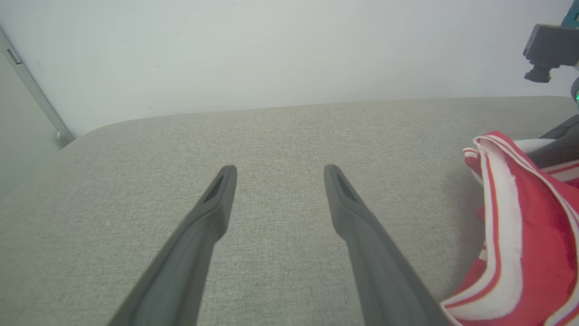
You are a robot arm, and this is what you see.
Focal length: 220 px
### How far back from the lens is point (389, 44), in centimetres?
53.3 centimetres

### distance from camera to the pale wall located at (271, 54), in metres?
0.532 metres

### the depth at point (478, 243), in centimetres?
18.0 centimetres

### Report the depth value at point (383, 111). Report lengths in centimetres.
38.1 centimetres

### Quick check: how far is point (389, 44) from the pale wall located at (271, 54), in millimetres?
289 millimetres

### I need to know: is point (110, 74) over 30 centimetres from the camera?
Yep

